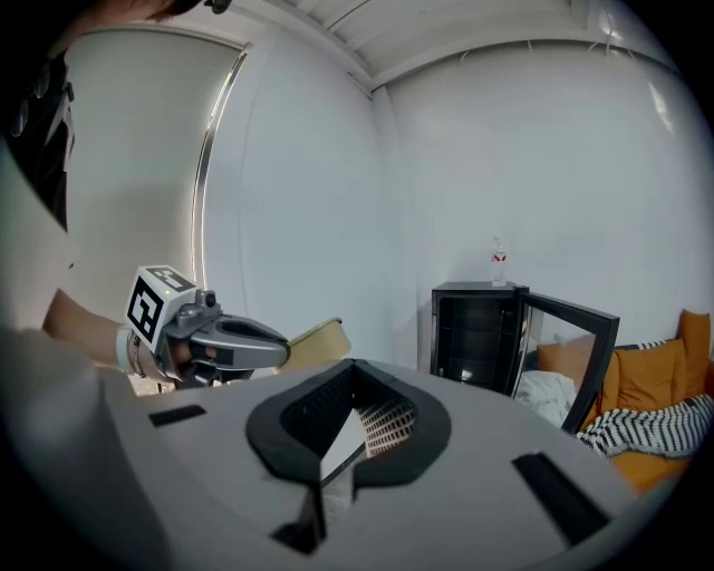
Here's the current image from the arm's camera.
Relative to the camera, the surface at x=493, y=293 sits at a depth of 56 centimeters.
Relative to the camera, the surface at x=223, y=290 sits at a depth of 40 centimeters.
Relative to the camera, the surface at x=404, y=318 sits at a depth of 109 centimeters.
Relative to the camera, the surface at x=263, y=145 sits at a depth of 47 centimeters.
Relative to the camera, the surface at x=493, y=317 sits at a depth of 77 centimeters.
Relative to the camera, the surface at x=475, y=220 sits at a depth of 83 centimeters.
